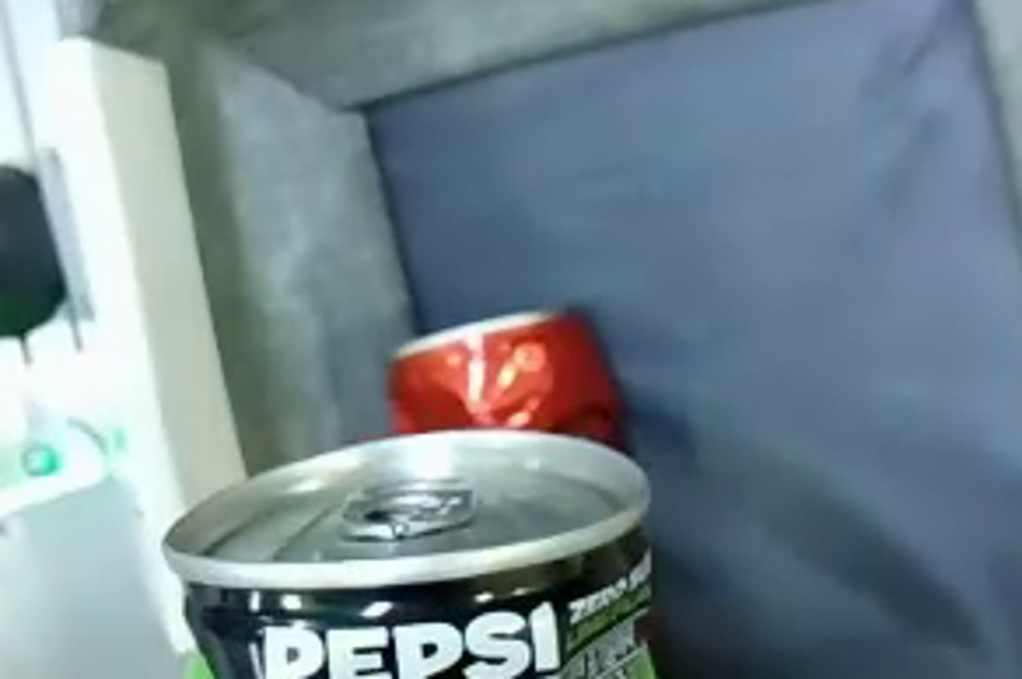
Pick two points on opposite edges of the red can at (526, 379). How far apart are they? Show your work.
Actual span ~ 5.3 cm
Edge pixels: (390, 379), (614, 379)
Apparent span = 614 - 390 = 224 px
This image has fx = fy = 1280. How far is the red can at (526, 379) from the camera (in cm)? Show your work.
Depth = focal length * actual span / apparent span = 1280 * 5.3 / 224 = 30.3 cm
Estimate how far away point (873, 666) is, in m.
0.315
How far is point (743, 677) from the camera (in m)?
0.328
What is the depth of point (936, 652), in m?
0.308
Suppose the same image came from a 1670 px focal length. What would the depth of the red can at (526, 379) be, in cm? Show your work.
Depth = focal length * actual span / apparent span = 1670 * 5.3 / 224 = 39.5 cm
